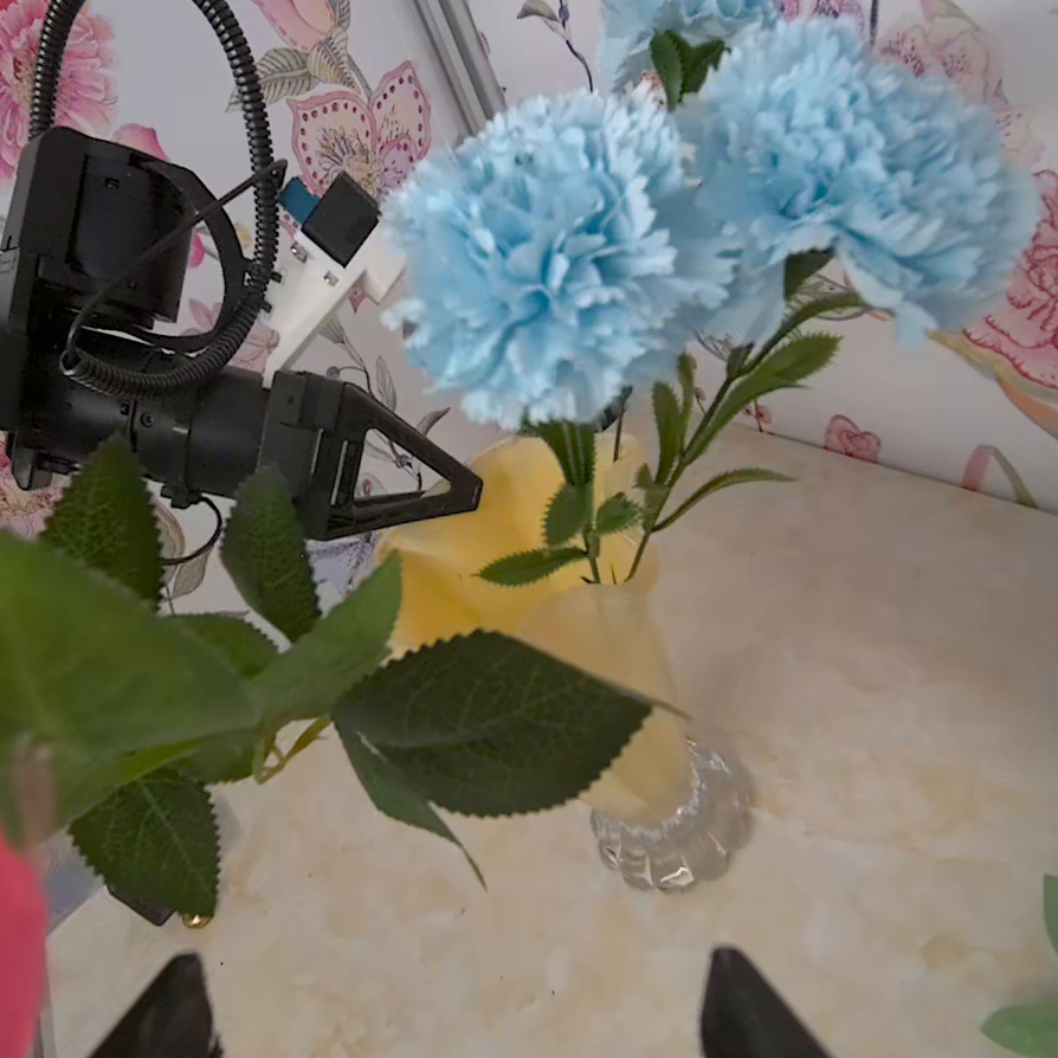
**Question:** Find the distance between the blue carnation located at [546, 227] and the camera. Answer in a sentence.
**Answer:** From the viewpoint of this photo, the blue carnation located at [546, 227] is 18.3 cm away.

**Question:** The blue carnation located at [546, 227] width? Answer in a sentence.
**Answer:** The blue carnation located at [546, 227] is roughly 7.3 cm across.

